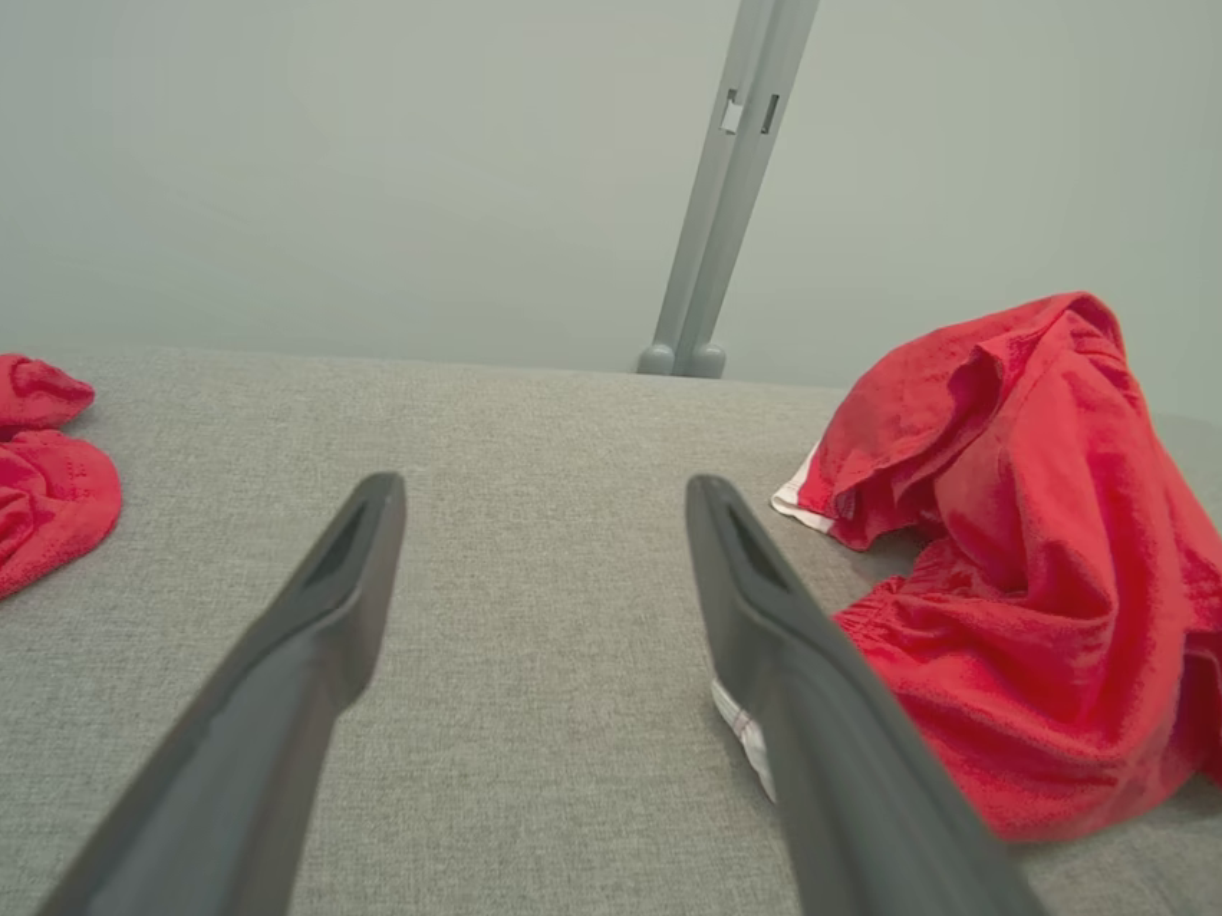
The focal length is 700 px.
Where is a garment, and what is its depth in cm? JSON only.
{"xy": [1041, 582], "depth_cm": 20.4}
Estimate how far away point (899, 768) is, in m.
0.07
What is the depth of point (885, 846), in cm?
6.1
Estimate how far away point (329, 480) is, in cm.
30.2
